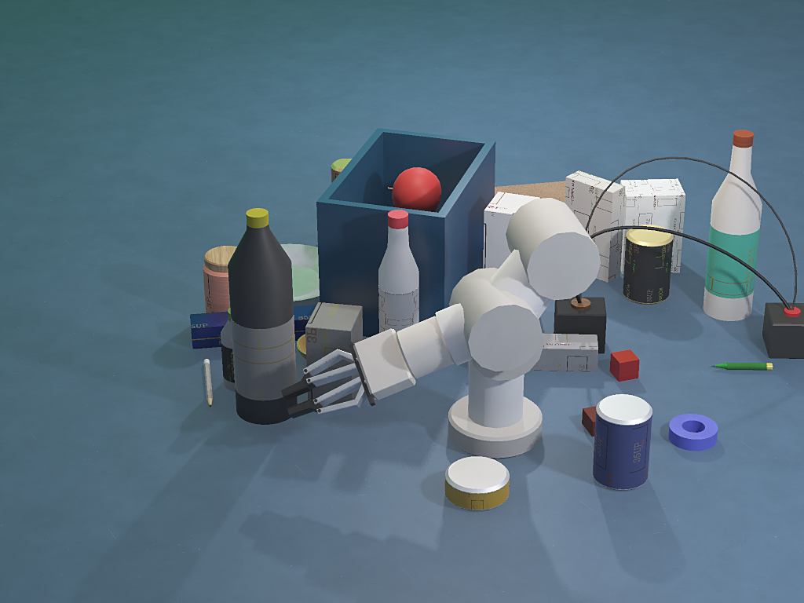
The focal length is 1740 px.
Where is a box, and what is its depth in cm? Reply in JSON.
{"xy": [602, 218], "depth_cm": 279.8}
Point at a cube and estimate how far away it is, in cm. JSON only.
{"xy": [624, 365], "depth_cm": 255.2}
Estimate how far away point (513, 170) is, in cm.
324.3
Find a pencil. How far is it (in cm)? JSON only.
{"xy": [208, 381], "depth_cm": 255.4}
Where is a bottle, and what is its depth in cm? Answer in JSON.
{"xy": [398, 278], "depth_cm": 255.4}
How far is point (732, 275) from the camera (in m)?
2.69
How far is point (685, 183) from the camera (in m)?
3.19
